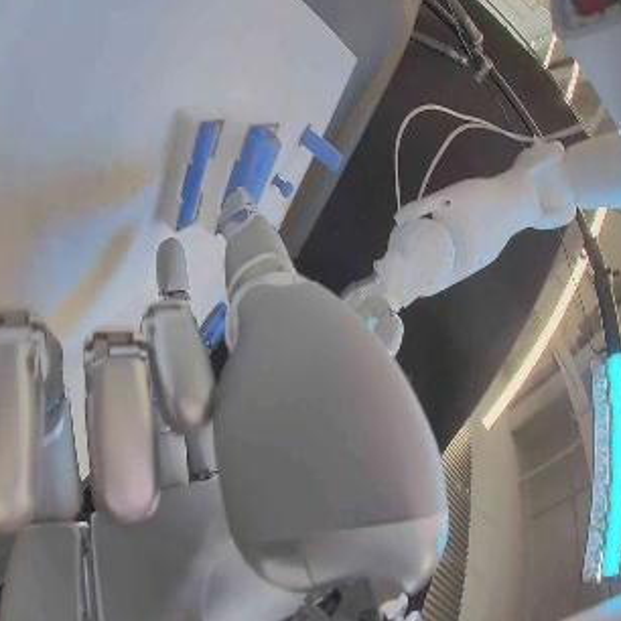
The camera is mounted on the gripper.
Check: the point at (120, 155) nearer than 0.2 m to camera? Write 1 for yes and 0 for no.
1

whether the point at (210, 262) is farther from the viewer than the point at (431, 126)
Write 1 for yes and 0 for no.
0

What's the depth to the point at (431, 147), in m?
0.669

